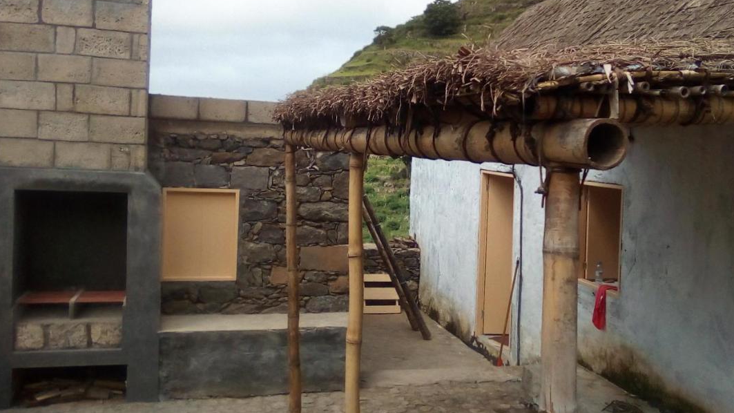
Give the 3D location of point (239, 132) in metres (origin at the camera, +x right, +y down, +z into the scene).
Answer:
(-1.26, -0.73, 7.23)

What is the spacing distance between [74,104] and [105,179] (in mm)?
707

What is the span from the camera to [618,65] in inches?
102

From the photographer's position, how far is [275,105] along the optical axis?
719cm

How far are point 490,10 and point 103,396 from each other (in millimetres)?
30906

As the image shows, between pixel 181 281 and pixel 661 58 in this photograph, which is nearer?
pixel 661 58

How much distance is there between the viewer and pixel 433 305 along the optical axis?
37.3 ft

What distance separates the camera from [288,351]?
6.37m

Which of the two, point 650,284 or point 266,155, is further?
point 266,155

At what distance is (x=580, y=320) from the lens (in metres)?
7.03

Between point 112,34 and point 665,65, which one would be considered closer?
point 665,65

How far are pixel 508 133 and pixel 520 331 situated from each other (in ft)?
18.5

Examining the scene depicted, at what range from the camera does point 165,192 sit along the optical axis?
711 centimetres

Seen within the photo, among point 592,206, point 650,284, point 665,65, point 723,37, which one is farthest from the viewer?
point 592,206

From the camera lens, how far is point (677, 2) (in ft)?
19.5

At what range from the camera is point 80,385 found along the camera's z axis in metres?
6.86

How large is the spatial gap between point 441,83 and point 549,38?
465 centimetres

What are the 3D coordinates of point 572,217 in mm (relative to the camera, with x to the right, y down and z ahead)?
(723, 40, 2574)

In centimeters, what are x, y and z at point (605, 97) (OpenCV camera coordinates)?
(84, -39, 258)

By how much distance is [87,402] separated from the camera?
21.9 feet

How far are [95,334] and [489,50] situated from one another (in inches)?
199

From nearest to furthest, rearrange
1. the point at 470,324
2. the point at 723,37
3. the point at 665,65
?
the point at 665,65 → the point at 723,37 → the point at 470,324

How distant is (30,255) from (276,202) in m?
2.43
